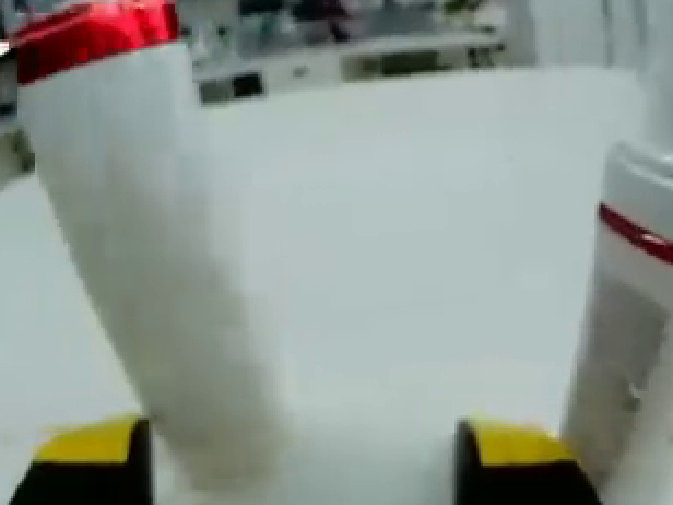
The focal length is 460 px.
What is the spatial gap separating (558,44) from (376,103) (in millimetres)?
2112

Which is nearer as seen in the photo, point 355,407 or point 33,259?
point 355,407

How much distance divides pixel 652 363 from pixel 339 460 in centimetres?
9.5

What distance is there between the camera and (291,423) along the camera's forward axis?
0.145m

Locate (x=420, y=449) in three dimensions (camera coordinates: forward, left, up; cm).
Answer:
(12.8, -2.5, -5.8)

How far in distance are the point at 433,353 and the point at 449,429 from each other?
0.038m

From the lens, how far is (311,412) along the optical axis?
148 millimetres

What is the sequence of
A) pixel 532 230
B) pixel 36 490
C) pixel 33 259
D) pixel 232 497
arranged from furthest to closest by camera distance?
1. pixel 33 259
2. pixel 532 230
3. pixel 232 497
4. pixel 36 490

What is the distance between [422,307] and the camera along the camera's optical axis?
0.631ft

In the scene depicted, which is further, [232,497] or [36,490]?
[232,497]

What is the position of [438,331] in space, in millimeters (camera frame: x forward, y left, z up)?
(177, -39, -31)

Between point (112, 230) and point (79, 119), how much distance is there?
0.078 ft

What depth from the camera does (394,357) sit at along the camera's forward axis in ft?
0.547

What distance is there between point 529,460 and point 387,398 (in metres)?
0.071

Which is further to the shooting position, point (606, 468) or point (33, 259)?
point (33, 259)

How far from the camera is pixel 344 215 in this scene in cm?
29.5

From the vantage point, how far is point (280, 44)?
3963 mm

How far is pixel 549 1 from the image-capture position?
2.073 meters

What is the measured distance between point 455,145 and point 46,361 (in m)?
0.353

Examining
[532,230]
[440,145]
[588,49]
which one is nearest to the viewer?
[532,230]

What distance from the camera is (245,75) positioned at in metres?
2.291

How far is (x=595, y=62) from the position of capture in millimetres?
2142

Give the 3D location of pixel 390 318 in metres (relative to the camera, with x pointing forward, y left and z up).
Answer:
(0.189, -0.022, -0.027)
